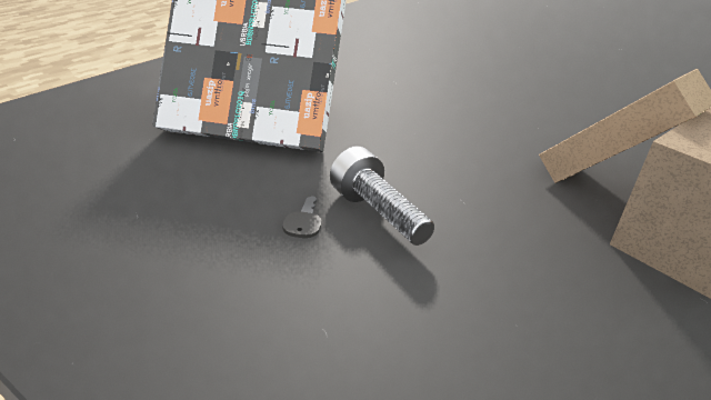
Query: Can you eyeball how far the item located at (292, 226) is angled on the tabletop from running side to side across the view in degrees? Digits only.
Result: 81
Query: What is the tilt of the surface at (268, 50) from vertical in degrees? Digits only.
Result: 36
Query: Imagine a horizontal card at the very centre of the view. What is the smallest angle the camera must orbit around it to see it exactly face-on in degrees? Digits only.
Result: 56
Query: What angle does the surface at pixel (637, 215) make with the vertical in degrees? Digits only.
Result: 0
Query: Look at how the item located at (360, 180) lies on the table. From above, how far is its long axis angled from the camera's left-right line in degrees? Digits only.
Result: 58
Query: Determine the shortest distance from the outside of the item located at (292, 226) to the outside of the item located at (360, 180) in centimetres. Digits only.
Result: 1.5
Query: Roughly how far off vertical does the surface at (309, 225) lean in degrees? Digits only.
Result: 90
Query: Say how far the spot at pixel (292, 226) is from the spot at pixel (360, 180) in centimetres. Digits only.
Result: 5.8
